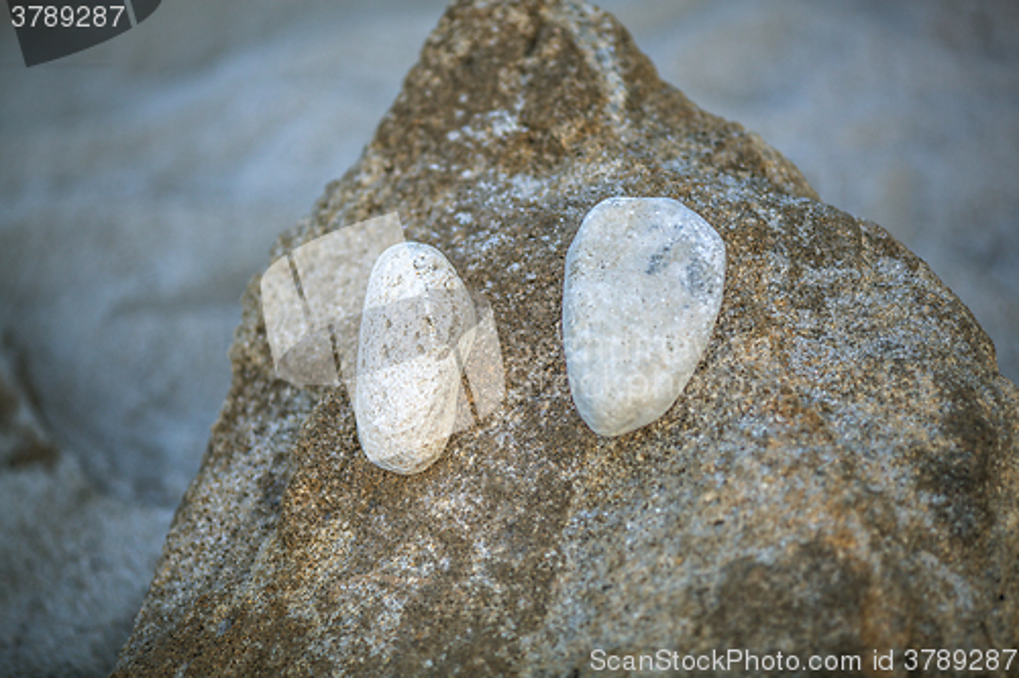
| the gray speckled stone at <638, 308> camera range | 25.8 cm |
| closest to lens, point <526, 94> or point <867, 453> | Point <867, 453> |
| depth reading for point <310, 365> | 30.8 cm |
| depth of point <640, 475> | 25.7 cm |
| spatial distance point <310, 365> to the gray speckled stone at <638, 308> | 9.5 cm |
